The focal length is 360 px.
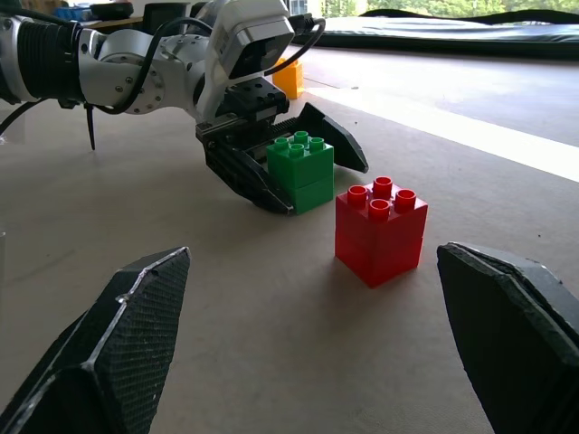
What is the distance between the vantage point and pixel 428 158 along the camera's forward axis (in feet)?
0.903

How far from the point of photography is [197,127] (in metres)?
0.244

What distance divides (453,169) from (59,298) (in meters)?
0.261

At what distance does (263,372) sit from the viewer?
0.137 meters

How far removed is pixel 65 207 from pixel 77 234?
0.135 feet

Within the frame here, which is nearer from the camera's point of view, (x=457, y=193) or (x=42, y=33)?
(x=457, y=193)

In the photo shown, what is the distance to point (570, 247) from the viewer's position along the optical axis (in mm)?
179

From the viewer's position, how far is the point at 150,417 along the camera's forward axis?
74mm

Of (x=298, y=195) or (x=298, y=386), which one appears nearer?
(x=298, y=386)

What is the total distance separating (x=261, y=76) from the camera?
0.885 feet

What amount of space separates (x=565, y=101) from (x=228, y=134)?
0.347 metres

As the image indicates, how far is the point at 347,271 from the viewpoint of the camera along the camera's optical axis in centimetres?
18.1

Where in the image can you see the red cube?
(380, 231)

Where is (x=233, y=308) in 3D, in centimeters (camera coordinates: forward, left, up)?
(16.5, 2.3, -4.2)

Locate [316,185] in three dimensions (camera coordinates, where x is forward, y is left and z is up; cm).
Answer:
(23.0, -2.0, 2.1)

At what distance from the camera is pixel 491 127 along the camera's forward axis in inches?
12.47

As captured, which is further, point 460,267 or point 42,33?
point 42,33

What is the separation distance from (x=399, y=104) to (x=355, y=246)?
27.4 cm
